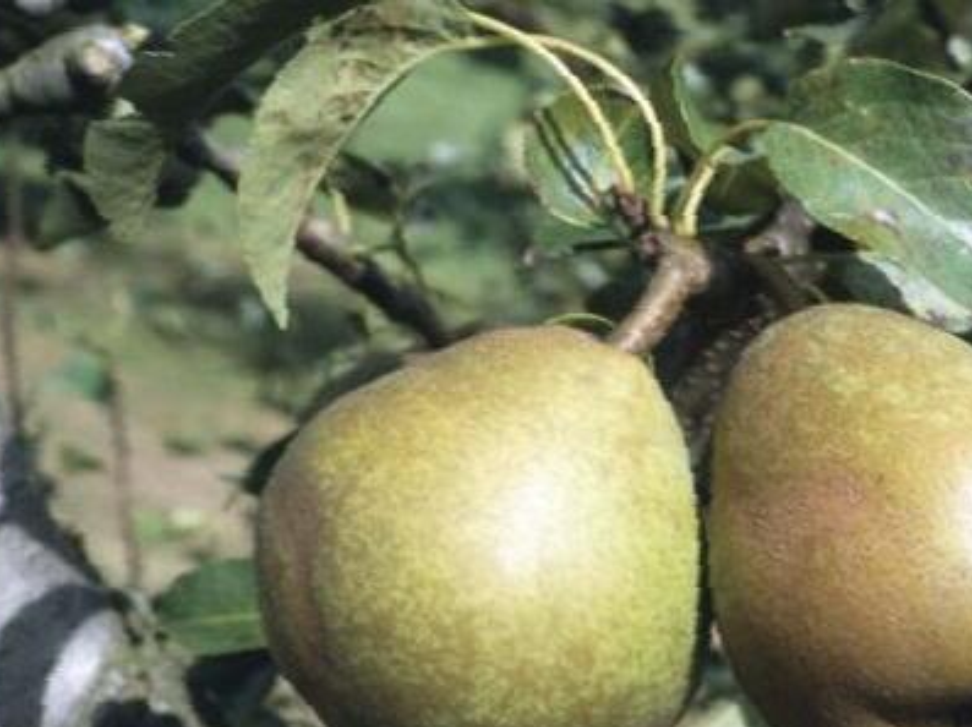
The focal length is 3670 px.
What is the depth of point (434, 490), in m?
0.520
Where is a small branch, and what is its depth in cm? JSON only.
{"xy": [336, 255], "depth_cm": 69.6}
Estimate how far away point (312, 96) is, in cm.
55.1
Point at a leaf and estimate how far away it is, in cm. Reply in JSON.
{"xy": [938, 194], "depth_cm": 55.0}
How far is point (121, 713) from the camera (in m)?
0.670
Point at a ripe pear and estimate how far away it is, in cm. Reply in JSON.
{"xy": [919, 561], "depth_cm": 52.3}
